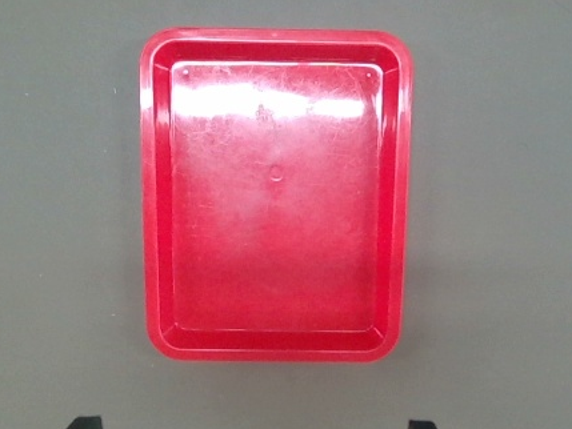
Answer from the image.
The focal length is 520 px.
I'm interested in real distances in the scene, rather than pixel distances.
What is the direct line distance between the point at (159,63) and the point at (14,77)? approximately 157 millimeters
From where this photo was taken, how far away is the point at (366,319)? approximately 560 millimeters
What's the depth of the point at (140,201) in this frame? approximately 550 millimeters
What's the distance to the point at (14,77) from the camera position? approximately 539 millimeters
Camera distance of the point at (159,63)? approximately 515 millimeters
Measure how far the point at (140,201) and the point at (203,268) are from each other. approximately 97 millimeters
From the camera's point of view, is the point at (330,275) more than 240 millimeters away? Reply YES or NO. YES
